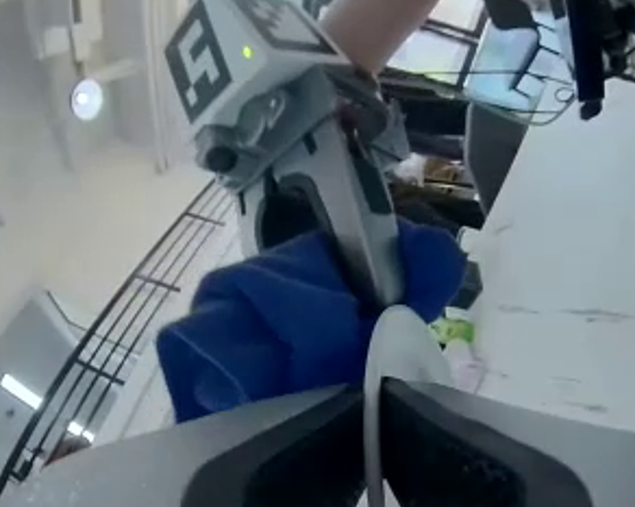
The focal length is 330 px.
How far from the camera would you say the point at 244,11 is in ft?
0.44

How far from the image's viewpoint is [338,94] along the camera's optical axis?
0.474 ft

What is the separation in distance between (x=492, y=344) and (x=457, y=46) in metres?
4.32

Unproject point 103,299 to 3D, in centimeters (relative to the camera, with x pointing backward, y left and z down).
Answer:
(-396.1, 274.5, 61.8)

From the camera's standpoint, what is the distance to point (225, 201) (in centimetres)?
518.1

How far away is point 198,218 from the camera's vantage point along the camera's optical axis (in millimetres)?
4855

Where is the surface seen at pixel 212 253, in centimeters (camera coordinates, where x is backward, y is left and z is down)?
(-418.4, 134.3, 1.1)

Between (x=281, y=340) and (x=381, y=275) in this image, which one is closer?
(x=281, y=340)

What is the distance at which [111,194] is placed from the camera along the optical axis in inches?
195.54

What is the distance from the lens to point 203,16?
140mm

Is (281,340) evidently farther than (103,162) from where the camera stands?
No

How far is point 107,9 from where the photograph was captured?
3940 millimetres

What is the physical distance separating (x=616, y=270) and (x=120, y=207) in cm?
576.8

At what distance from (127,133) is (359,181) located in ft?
22.19

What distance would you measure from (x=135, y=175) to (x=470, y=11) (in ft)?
18.71

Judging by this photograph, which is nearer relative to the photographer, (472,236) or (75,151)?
(472,236)

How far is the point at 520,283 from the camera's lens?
0.56 metres

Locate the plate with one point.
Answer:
(405,342)
